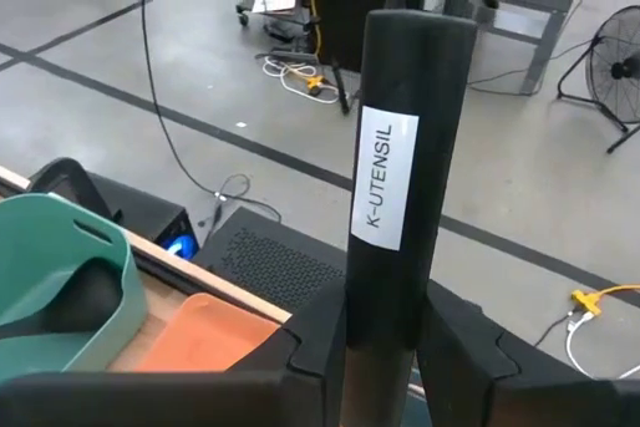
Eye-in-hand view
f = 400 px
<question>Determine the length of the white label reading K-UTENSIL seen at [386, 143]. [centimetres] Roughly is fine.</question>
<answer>3 centimeters</answer>
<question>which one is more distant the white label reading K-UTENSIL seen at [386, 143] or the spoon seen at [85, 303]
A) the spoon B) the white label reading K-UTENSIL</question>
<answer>A</answer>
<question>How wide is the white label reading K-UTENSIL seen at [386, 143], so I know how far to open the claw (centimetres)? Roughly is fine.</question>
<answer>1 centimeter</answer>
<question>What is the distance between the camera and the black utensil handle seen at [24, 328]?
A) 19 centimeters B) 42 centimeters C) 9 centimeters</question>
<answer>B</answer>
